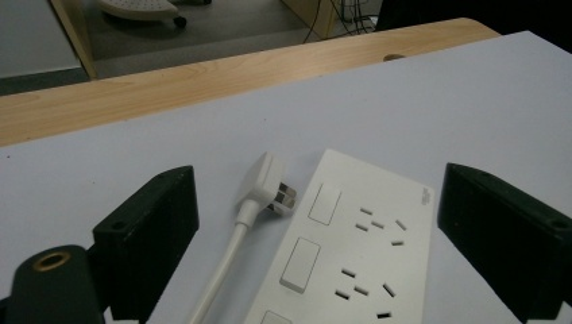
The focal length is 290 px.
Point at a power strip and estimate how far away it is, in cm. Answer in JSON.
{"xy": [346, 276], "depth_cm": 16.3}
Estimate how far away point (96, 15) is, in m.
1.515
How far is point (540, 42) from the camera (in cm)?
44.7
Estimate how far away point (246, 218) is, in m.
0.178
